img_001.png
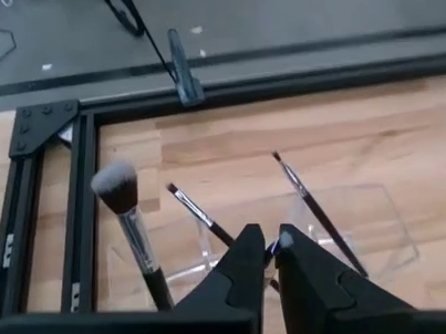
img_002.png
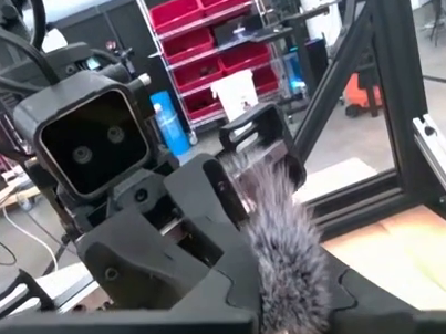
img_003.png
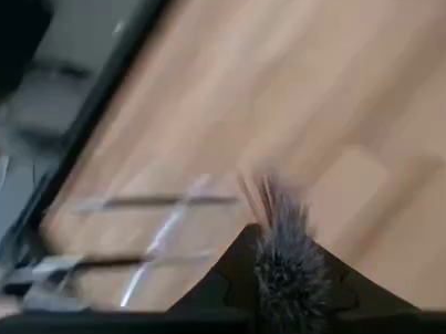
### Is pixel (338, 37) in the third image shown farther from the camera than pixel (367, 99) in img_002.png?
no

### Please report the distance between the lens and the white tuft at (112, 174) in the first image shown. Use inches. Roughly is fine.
approx. 8in

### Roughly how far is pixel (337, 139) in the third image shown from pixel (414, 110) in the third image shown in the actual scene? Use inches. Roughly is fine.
approx. 2in

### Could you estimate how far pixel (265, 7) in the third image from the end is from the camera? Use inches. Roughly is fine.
approx. 75in

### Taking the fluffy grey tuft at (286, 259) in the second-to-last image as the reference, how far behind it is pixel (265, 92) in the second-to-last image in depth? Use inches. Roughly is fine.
approx. 143in

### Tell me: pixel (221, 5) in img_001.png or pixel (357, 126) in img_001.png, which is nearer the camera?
pixel (357, 126) in img_001.png

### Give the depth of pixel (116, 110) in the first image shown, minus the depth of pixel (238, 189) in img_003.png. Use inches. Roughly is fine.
2in

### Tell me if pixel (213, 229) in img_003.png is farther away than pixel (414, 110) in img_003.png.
yes

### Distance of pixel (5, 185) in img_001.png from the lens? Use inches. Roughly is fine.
approx. 14in

